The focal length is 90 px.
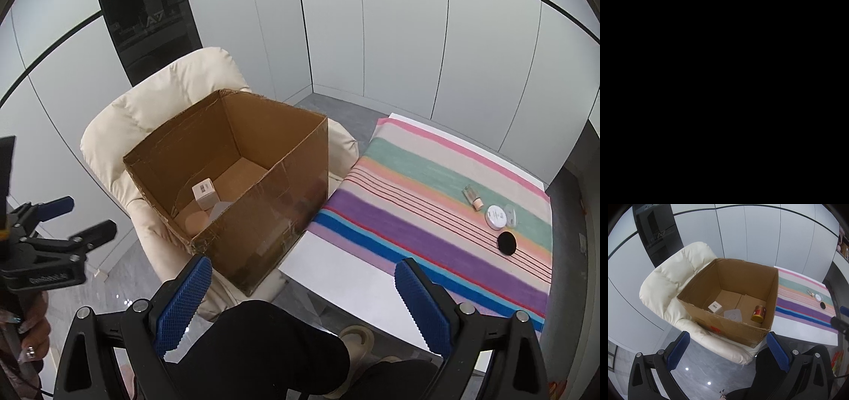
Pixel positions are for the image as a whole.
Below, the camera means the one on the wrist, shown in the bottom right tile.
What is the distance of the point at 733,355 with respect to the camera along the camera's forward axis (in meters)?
0.252

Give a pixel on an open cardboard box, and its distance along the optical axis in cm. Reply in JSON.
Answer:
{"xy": [734, 330], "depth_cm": 26.3}

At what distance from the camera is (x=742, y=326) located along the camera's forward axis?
0.705 feet

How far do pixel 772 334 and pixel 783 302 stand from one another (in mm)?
402

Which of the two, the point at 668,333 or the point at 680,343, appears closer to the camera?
the point at 680,343

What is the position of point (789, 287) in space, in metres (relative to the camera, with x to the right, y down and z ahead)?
(0.385, -0.119, 0.476)

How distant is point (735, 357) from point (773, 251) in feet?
4.495

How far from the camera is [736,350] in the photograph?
0.272 metres

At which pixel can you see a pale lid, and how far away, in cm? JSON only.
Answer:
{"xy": [733, 315], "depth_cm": 42.1}

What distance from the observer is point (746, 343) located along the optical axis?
33.9cm

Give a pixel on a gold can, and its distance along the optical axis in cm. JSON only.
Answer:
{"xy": [758, 313], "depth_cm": 38.9}

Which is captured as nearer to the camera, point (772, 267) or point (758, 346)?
point (772, 267)

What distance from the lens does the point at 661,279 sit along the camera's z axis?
0.335m

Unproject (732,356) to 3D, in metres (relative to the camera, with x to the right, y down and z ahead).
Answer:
(0.014, 0.151, 0.251)

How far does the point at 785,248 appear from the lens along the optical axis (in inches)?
35.01

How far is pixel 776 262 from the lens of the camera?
1148 mm

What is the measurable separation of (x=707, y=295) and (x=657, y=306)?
0.258 metres

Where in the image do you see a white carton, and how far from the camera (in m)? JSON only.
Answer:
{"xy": [715, 306], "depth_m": 0.439}

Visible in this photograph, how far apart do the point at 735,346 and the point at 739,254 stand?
1.445 metres

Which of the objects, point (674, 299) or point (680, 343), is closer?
point (680, 343)

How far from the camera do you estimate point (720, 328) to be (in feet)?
0.990
